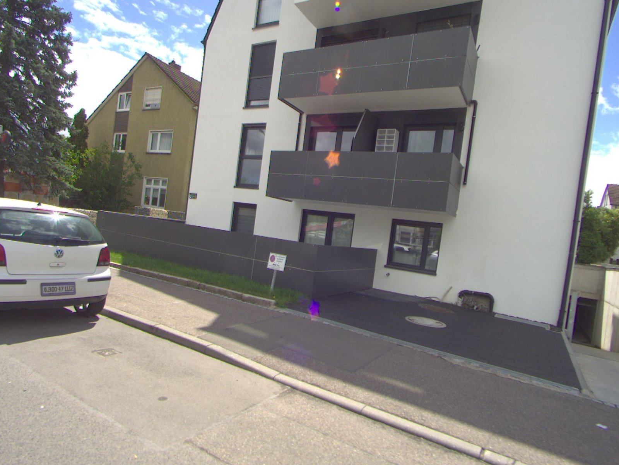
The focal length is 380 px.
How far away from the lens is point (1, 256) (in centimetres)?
418

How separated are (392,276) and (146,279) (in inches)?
258

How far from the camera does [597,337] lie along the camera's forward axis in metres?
22.1

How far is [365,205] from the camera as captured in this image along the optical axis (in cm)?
993

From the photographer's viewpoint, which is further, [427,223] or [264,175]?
[264,175]

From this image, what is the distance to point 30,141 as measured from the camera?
51.3 feet

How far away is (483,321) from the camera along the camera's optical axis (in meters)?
8.11

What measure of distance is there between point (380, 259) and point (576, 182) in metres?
5.07

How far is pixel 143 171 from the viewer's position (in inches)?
947

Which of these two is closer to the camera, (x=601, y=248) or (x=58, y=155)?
(x=58, y=155)

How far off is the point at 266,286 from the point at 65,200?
726 inches

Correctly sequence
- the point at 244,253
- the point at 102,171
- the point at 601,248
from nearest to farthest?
the point at 244,253 → the point at 102,171 → the point at 601,248

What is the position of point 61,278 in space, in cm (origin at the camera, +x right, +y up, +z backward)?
(-299, -53, -458)

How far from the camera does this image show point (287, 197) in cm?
1108

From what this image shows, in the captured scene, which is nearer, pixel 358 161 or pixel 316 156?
pixel 358 161

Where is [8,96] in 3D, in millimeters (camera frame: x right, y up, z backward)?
(-12268, 5321, -15677)

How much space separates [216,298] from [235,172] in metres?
7.87

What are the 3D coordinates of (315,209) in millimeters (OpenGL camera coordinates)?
(178, 713, -12420)

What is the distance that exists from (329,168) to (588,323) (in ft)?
83.1

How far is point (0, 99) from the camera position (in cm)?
1699

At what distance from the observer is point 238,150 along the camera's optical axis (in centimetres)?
1415

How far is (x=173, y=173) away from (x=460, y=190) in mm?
17514

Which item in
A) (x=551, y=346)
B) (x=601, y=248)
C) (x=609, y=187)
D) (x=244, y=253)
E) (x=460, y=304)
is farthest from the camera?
(x=609, y=187)
